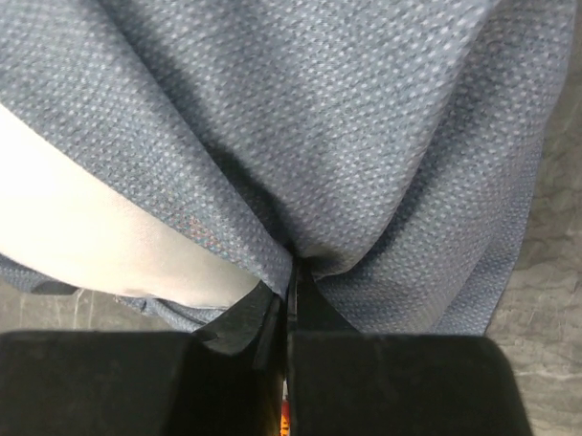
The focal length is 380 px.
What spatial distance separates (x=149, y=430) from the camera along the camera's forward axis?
0.029m

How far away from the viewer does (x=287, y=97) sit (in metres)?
0.101

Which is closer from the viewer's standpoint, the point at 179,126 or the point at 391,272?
the point at 179,126

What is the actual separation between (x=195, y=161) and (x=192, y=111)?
0.045ft

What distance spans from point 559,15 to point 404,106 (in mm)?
44

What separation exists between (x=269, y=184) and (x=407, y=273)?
0.056 meters

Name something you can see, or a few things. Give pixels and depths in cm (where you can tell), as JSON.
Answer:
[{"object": "pillowcase", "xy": [373, 117], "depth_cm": 10.0}, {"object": "pillow", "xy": [77, 222]}]

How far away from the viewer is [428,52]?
0.294 feet

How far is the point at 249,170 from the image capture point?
4.25 inches

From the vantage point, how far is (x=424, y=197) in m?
0.115

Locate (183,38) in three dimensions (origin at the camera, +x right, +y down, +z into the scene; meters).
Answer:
(-0.027, -0.044, 0.093)

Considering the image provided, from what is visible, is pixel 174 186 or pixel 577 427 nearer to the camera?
pixel 174 186

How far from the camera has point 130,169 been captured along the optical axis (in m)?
0.104

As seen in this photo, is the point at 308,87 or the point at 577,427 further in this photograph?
the point at 577,427

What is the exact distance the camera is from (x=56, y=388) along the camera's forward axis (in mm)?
32

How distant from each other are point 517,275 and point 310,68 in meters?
0.155

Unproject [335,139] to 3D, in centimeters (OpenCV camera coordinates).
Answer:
(1.3, -2.2, 10.5)

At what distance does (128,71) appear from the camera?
3.67 inches
